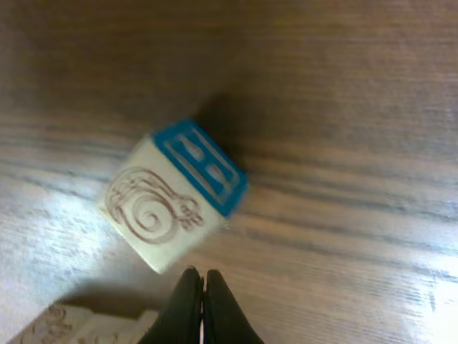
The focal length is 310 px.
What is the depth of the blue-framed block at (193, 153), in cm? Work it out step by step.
Real size ≈ 2.9 cm
Opposite edges: (169, 127), (239, 201)
Size in pixels = √((239 − 169)² + (201 − 127)²) = 102 px
Distance from the camera = focal length × real size / size in pixels = 310 × 2.9 / 102 = 8.8 cm
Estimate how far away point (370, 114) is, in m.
0.09
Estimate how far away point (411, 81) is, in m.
0.08
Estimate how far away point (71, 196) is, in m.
0.14
